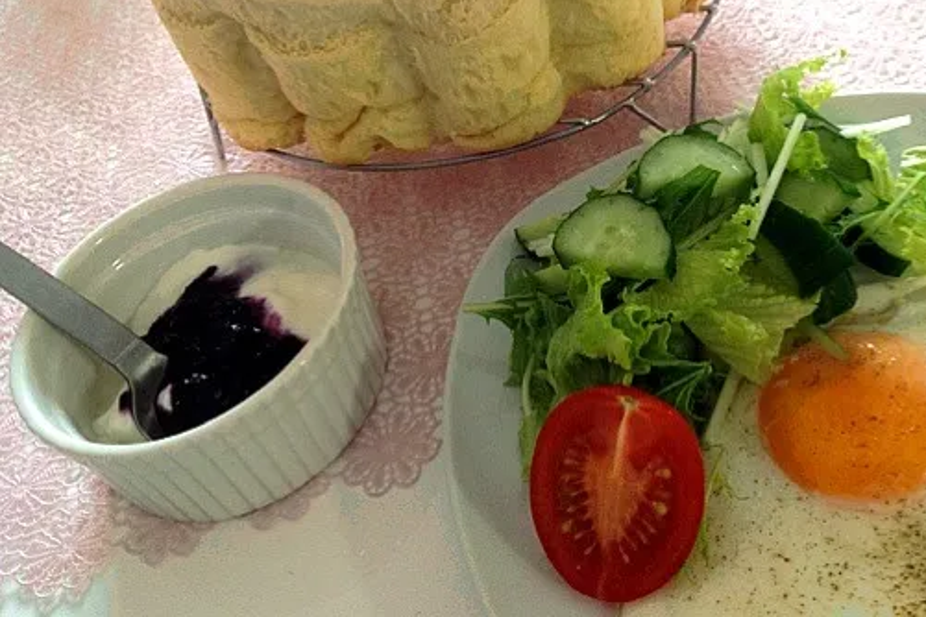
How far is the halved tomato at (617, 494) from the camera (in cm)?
30.4
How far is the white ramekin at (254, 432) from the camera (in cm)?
33.8
